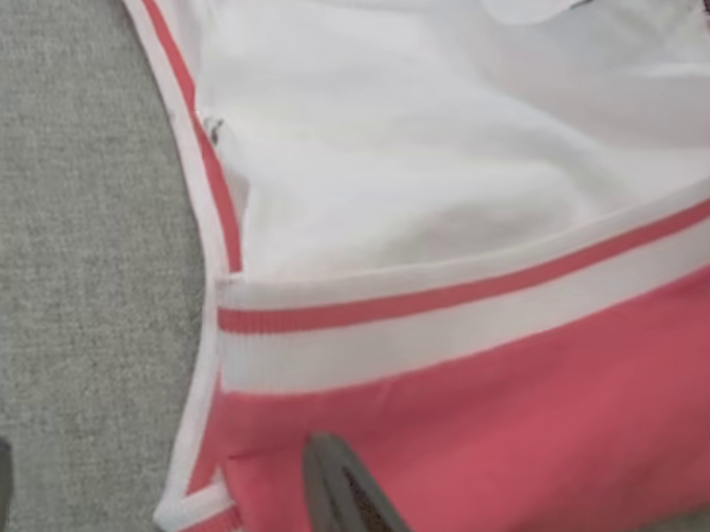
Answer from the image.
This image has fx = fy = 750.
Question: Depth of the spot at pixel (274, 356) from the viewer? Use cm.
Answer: 11.7 centimetres

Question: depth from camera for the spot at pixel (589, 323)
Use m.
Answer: 0.151 metres

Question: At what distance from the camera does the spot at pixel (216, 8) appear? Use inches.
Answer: 6.8 inches

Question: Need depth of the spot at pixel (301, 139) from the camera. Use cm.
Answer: 15.7 centimetres

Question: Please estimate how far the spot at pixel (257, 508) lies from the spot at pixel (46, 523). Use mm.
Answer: 34 millimetres

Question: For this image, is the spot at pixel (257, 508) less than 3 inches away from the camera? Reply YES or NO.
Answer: NO

